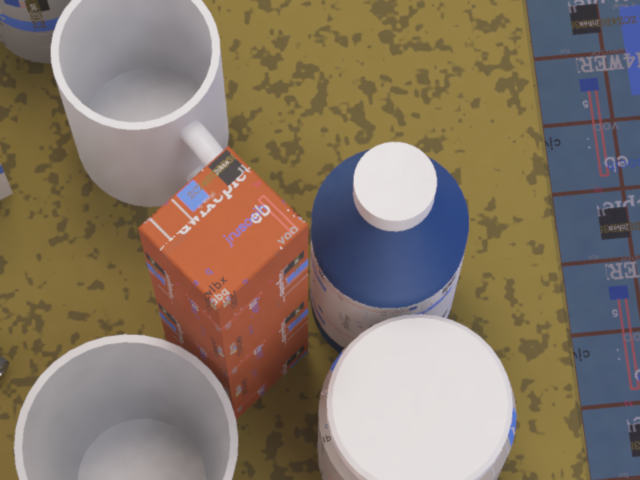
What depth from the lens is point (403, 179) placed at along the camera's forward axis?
30.96 inches

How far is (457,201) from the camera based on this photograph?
2.715ft

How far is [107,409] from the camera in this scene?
90.3 centimetres

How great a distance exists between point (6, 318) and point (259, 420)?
11.8 centimetres

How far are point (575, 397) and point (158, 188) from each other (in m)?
0.200

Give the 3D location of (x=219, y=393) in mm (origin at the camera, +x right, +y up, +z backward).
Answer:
(-39, -59, -841)

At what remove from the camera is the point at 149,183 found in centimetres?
92.2

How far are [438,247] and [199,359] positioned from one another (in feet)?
0.388

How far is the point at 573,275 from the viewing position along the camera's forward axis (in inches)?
68.27

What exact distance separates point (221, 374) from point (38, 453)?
7.9 cm

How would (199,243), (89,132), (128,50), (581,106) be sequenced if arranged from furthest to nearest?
1. (581,106)
2. (128,50)
3. (89,132)
4. (199,243)

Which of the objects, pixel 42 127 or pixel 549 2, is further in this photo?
pixel 549 2

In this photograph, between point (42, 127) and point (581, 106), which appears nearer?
point (42, 127)

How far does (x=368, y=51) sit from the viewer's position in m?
0.975

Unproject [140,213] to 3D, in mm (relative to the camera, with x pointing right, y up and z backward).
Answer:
(-79, 12, -952)

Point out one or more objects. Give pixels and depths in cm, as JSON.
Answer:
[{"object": "bottle", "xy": [384, 241], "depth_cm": 80.4}, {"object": "box", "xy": [231, 277], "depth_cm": 74.9}]

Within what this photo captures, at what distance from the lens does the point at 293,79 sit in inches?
38.21

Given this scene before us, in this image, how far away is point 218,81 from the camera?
2.879 ft
